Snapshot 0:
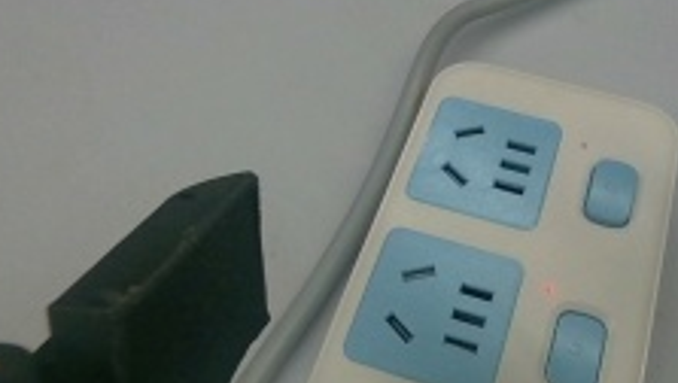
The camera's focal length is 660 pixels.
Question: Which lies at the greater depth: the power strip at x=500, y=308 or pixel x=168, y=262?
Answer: The power strip at x=500, y=308 is the more distant one.

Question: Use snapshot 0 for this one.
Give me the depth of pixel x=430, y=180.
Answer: Estimated at 17 cm.

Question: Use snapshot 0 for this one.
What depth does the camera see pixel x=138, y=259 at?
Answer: About 8 cm.

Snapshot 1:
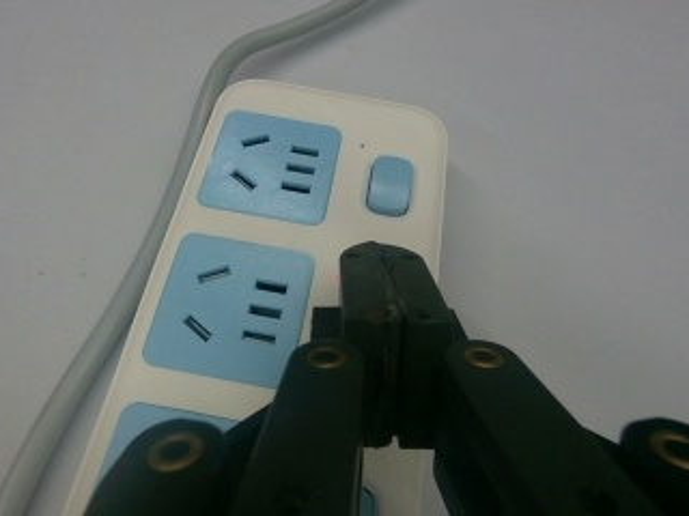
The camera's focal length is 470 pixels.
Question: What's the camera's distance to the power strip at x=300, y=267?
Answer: Looks like 11 cm.

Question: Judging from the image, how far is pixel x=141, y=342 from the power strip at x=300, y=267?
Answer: Around 4 cm, point to point.

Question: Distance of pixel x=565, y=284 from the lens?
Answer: It's about 15 cm away.

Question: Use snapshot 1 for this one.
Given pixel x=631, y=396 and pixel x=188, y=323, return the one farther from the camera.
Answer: Farther: pixel x=631, y=396

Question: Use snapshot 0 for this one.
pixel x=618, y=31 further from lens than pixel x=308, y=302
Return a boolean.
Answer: true

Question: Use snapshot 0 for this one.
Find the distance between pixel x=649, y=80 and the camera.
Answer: About 20 cm.

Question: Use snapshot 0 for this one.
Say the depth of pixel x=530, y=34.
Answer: About 22 cm.

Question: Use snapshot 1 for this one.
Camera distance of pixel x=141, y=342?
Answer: The camera is 10 cm from pixel x=141, y=342.

